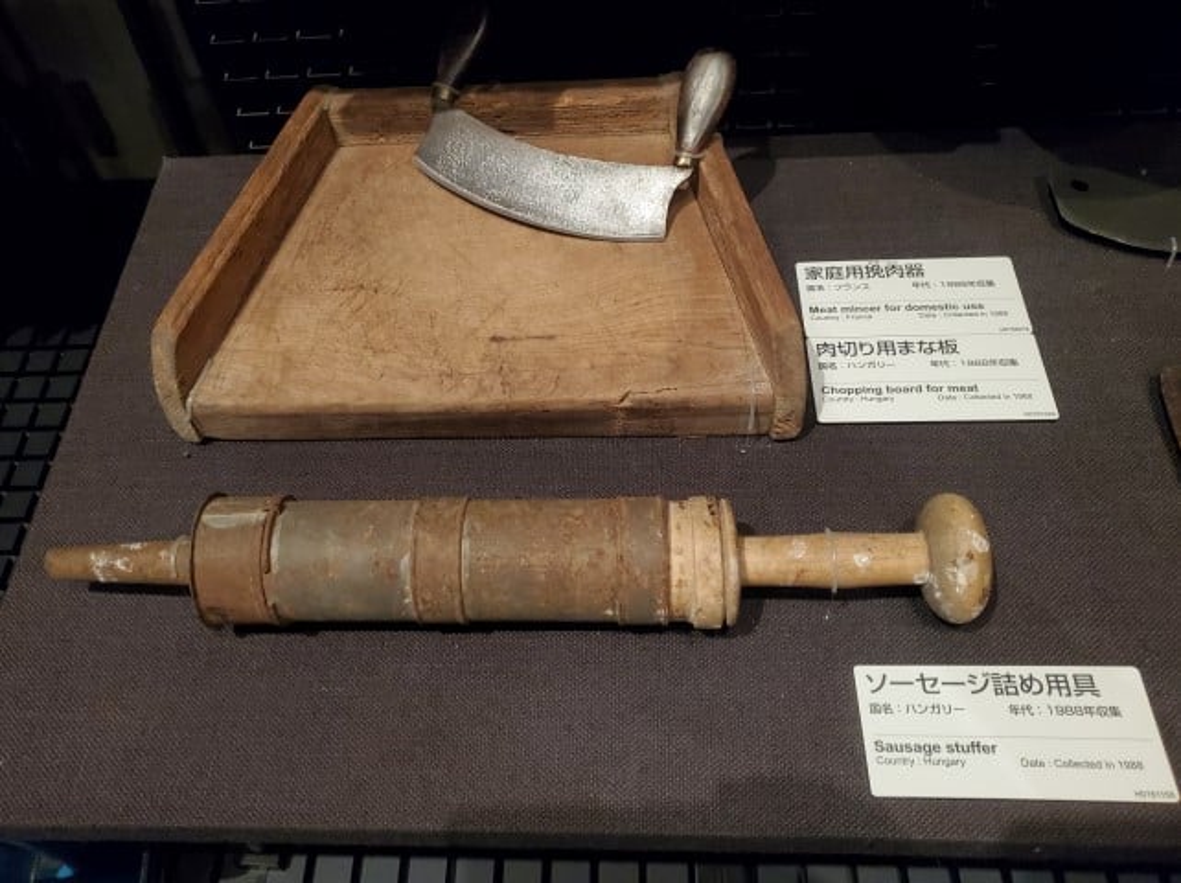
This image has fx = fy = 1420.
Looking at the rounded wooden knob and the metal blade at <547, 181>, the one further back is the metal blade.
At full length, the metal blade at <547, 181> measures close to 151 mm.
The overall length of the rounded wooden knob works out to 64 mm.
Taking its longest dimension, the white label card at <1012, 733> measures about 147 mm.
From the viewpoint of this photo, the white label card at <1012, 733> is 689 mm away.
